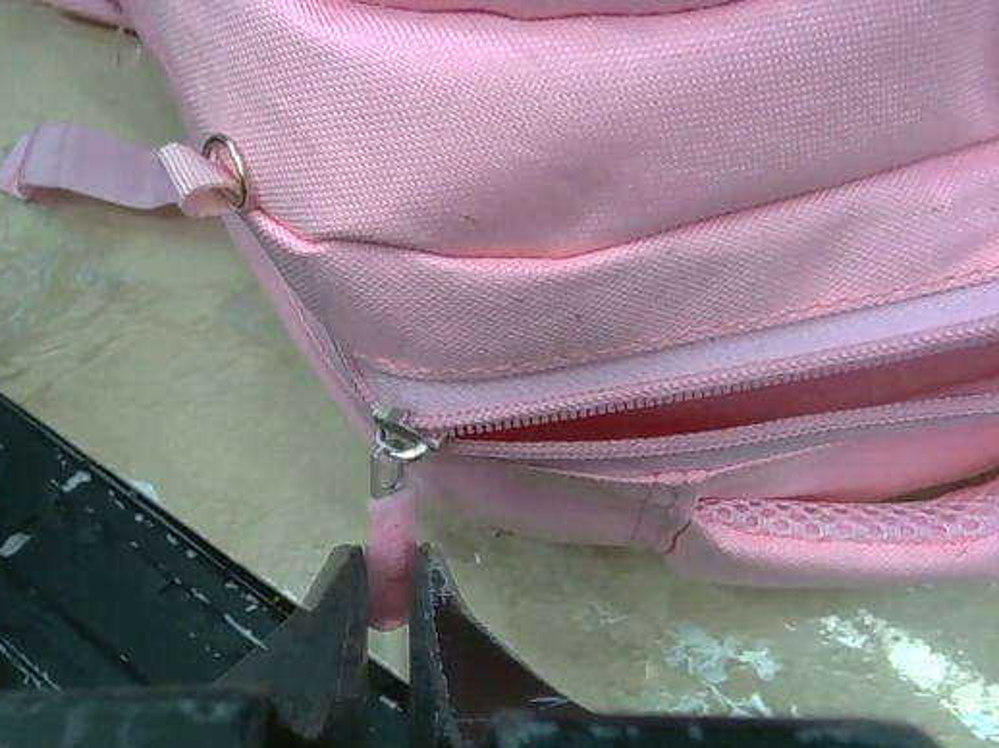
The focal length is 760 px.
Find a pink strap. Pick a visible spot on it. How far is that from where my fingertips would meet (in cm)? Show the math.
Where the fingertips would meet: pixel (390, 566), depth ≈ 14.9 cm
Pink strap: pixel (70, 159), depth ≈ 28.5 cm
Ahead = object depth - fingertip depth = 28.5 - 14.9 = 13.6 cm
Right of the fingertips ≈ -12.3 cm
Down from the fingertips ≈ -13.8 cm
Straight-line distance = sqrt(ahead^2 + right^2 + down^2) = sqrt(13.6^2 + (-12.3)^2 + (-13.8)^2) = 22.9 cm
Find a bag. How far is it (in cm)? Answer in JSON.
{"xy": [658, 255], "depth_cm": 11.4}
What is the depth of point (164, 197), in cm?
27.7
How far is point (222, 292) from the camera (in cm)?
26.6
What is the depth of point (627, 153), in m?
0.106
